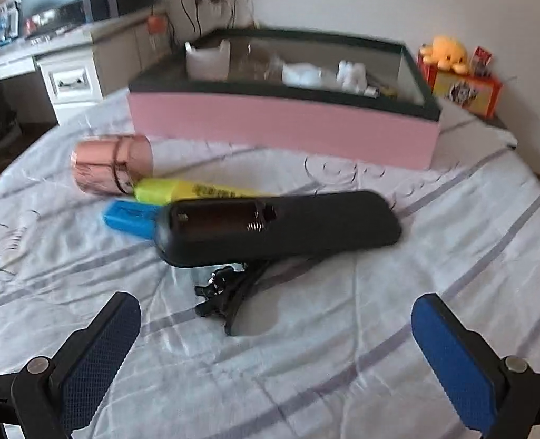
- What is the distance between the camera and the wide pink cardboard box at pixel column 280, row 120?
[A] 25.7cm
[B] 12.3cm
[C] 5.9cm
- [A]
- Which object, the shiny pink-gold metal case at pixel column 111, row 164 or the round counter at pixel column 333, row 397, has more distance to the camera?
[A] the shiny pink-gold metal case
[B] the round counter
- [A]
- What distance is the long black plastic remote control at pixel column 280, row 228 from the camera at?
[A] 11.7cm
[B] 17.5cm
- [B]
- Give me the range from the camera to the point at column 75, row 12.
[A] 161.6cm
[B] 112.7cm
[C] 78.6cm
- [B]
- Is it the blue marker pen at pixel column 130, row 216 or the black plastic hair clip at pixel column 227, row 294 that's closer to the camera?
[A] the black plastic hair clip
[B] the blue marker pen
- [A]
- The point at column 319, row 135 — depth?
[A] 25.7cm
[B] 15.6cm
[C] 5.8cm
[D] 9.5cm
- [A]
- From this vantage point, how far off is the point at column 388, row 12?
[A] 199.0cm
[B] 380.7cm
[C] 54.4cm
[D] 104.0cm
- [D]
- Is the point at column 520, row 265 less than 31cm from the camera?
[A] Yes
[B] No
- [A]
